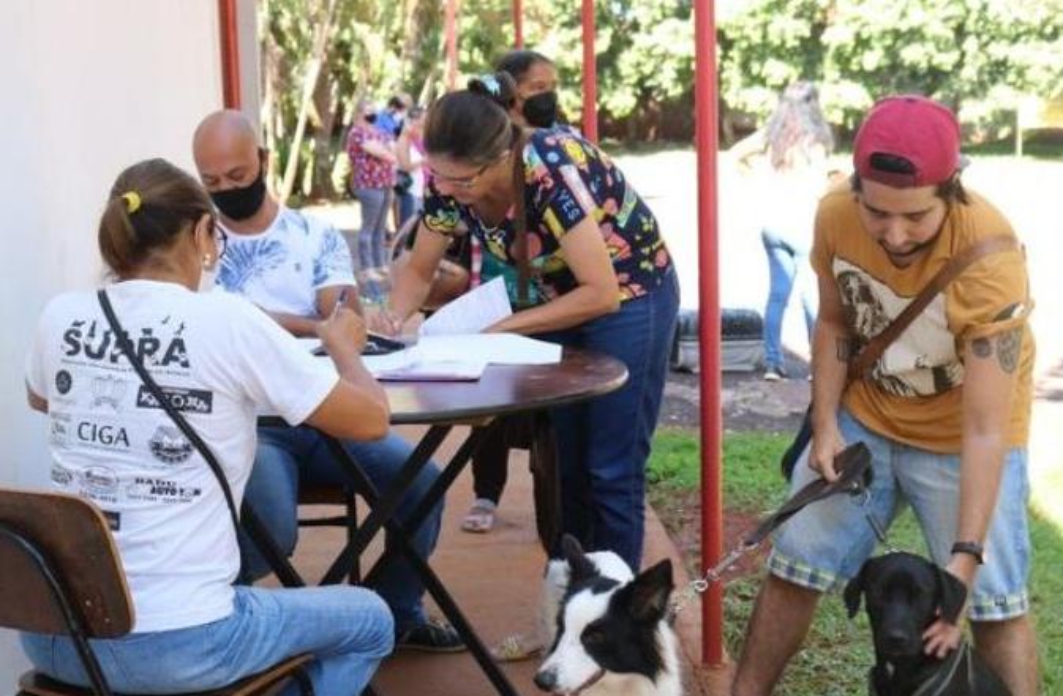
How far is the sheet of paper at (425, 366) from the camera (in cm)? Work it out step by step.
Edges: (365, 364), (487, 362)
Actual span ~ 29.2 cm
Span in the image = sqrt((487 - 365)**2 + (364 - 362)**2) = 122 px
Focal length ~ 1480 px
Distance from the camera = focal length * actual span / span in the image = 1480 * 29.2 / 122 = 354.2 cm
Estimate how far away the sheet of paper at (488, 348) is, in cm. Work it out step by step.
Edges: (414, 347), (562, 347)
Actual span ~ 38.3 cm
Span in the image = 562 - 414 = 148 px
Distance from the camera = focal length * actual span / span in the image = 1480 * 38.3 / 148 = 383.0 cm
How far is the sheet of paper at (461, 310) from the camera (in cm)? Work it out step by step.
Edges: (420, 335), (506, 285)
Actual span ~ 27.4 cm
Span in the image = sqrt((506 - 420)**2 + (335 - 285)**2) = 99 px
Distance from the camera = focal length * actual span / span in the image = 1480 * 27.4 / 99 = 409.6 cm
